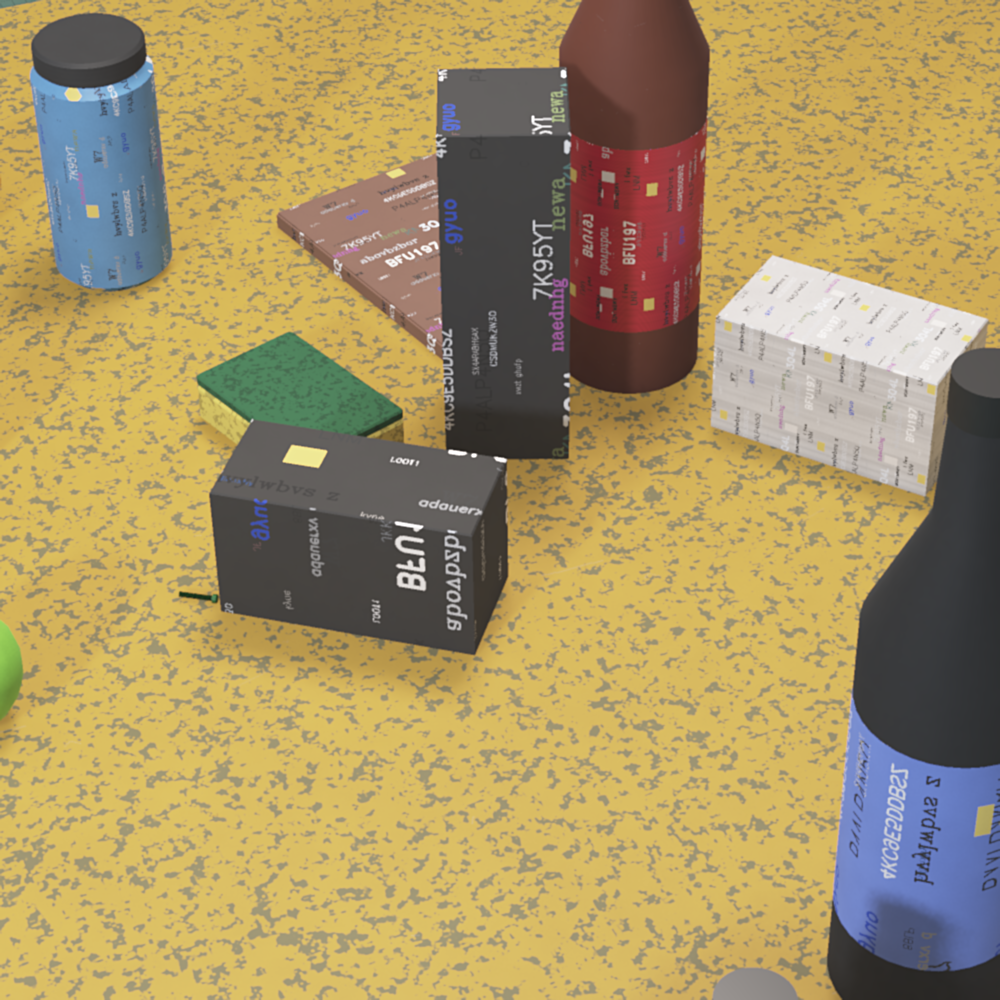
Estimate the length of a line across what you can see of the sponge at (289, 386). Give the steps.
Real span ~ 9.1 cm
Edges: (198, 388), (370, 386)
Apparent span = sqrt((370 - 198)**2 + (388 - 386)**2) = 172 px
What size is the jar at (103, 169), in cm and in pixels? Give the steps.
Real span ~ 15.4 cm
Edges: (83, 14), (120, 290)
Apparent span = sqrt((120 - 83)**2 + (290 - 14)**2) = 278 px
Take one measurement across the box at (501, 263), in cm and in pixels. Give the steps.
Real span ~ 6.3 cm
Edges: (440, 263), (569, 263)
Apparent span = 569 - 440 = 129 px
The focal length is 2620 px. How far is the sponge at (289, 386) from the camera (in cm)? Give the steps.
Distance = focal length * real span / apparent span = 2620 * 9.1 / 172 = 138.6 cm
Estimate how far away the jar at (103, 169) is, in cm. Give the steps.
Distance = focal length * real span / apparent span = 2620 * 15.4 / 278 = 145.1 cm
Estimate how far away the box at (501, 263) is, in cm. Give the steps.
Distance = focal length * real span / apparent span = 2620 * 6.3 / 129 = 128.0 cm
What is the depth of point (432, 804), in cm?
116.3
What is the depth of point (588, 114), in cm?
130.9
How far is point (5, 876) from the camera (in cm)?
113.1
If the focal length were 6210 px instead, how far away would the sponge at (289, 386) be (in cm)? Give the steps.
Distance = focal length * real span / apparent span = 6210 * 9.1 / 172 = 328.6 cm
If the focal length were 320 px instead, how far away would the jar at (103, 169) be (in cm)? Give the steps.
Distance = focal length * real span / apparent span = 320 * 15.4 / 278 = 17.7 cm
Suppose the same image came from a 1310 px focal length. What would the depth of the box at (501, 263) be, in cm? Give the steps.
Distance = focal length * real span / apparent span = 1310 * 6.3 / 129 = 64.0 cm
